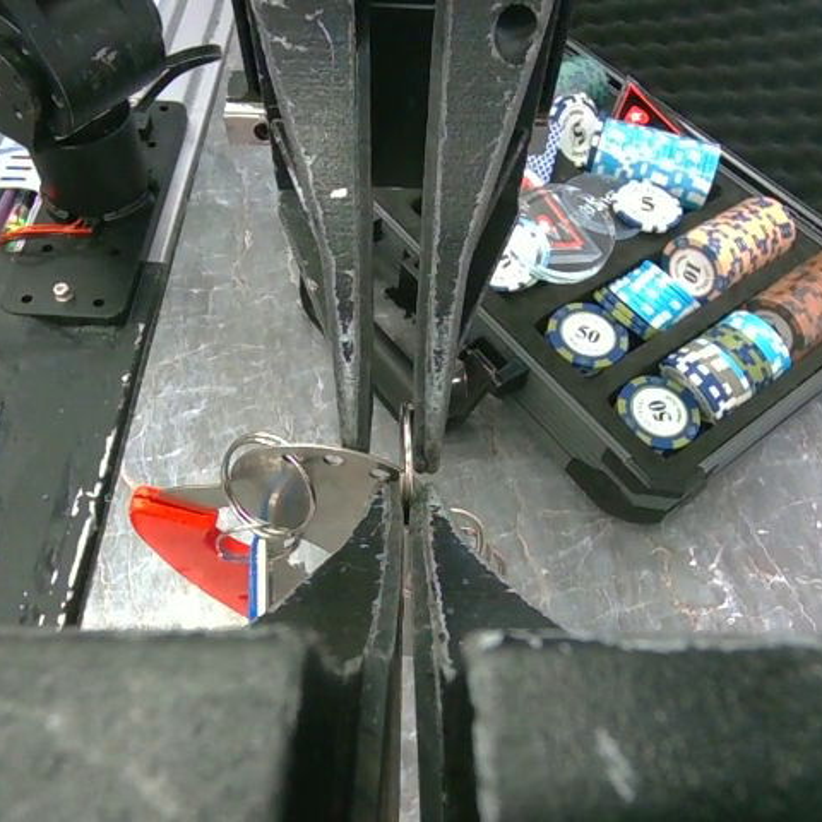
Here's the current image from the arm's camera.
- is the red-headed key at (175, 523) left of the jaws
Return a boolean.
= true
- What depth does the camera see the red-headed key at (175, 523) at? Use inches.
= 6.9
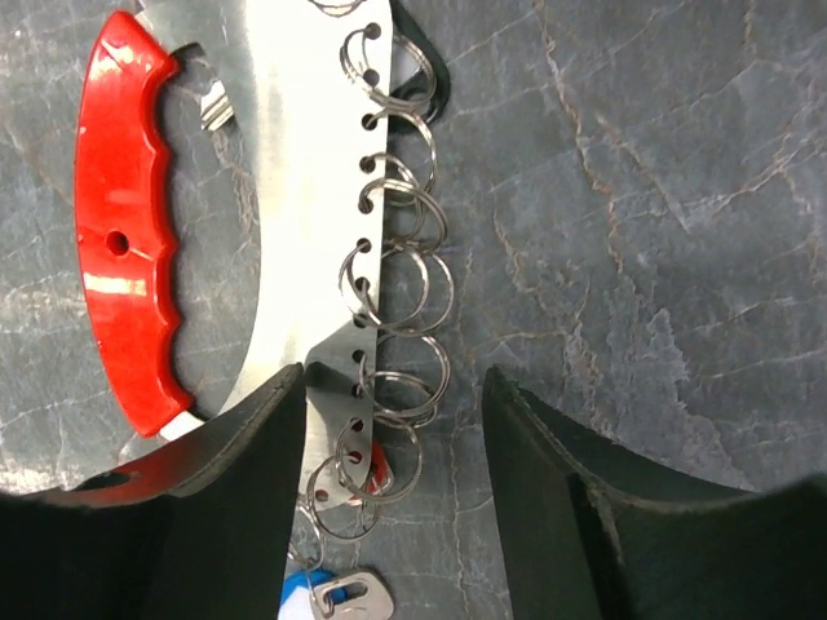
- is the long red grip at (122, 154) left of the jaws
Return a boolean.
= true
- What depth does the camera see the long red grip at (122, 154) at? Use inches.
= 5.8
